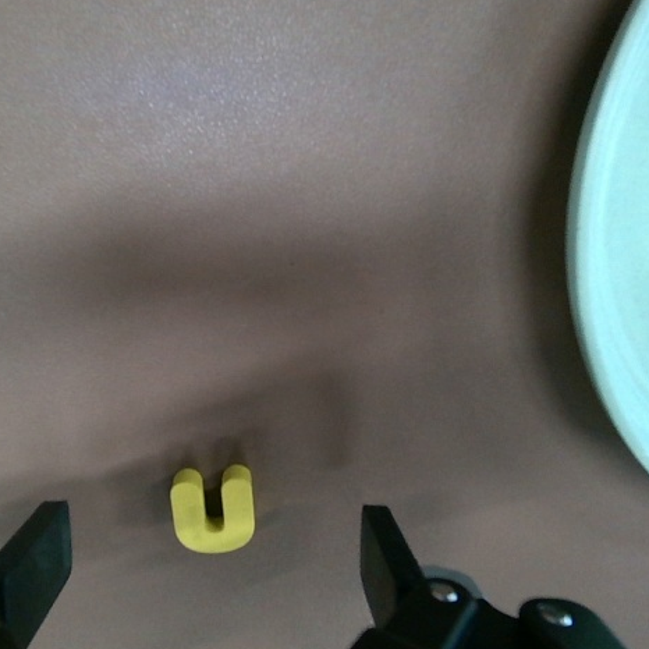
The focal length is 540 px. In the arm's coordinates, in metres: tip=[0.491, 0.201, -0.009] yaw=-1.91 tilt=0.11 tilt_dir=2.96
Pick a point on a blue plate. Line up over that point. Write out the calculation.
Blue plate: at (634, 191)
Where the gripper would land: (220, 522)
Offset right in the picture ≈ 0.106 m
Offset up in the picture ≈ 0.097 m
Picture right, in the arm's axes = (cos(yaw), sin(yaw)) = (cos(-1.91), sin(-1.91)) = (-0.333, -0.943)
Picture up, in the arm's axes = (-sin(yaw), cos(yaw)) = (0.943, -0.333)
Move = offset right × picture right + offset up × picture up = 0.106 × (-0.333, -0.943) + 0.097 × (0.943, -0.333) = (0.056, -0.132) m
New position = tip + move = (0.491, 0.201) + (0.056, -0.132) = (0.547, 0.069) m
Distance to move = √(0.056² + (-0.132)²) = 0.143 m
Lined up to begin with (within 0.02 m)? 0.143 ≥ 0.02, so no
